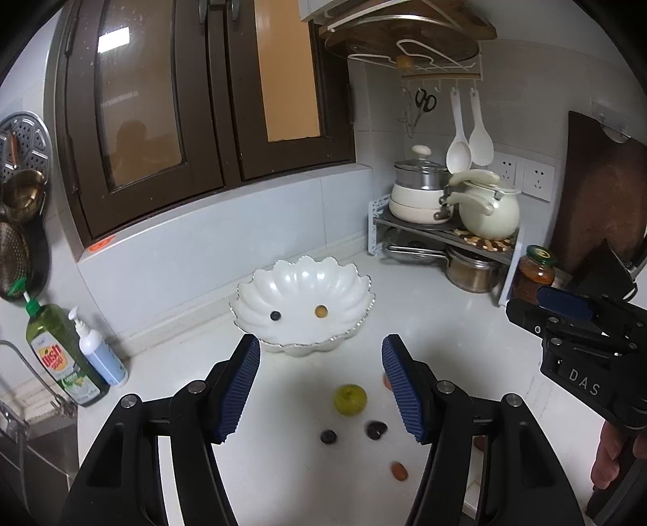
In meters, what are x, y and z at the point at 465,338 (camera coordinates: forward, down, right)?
(0.418, 0.126, 0.284)

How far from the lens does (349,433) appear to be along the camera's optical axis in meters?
0.300

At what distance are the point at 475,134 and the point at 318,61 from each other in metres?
0.452

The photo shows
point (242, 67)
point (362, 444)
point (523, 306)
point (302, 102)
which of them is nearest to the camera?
point (523, 306)

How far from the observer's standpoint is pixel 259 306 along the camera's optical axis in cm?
52.9

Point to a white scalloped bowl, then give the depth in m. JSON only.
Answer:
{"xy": [344, 283], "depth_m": 0.556}

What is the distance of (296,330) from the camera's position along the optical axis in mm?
482

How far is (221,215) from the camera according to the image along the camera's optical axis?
475 mm

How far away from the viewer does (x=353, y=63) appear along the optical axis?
51.8cm

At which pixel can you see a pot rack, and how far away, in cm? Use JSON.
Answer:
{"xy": [449, 235], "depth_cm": 52.1}

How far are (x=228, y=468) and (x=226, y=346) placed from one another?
251mm

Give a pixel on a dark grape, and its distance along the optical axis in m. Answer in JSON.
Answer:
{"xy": [376, 430], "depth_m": 0.281}

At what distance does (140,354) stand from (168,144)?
18.56 inches

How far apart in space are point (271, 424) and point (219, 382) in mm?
305

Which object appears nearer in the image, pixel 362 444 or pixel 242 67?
pixel 362 444

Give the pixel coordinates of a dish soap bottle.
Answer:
(61, 356)

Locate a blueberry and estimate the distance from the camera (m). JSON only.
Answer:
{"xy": [275, 316], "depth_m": 0.508}

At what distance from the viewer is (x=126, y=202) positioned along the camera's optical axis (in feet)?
1.279

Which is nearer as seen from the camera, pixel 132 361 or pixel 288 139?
pixel 132 361

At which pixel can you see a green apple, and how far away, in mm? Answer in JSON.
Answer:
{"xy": [350, 399], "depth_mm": 308}

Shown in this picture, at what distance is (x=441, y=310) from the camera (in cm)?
49.8

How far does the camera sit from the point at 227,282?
0.542 m

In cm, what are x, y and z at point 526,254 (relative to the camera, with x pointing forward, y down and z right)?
(41.1, -4.4, 45.5)
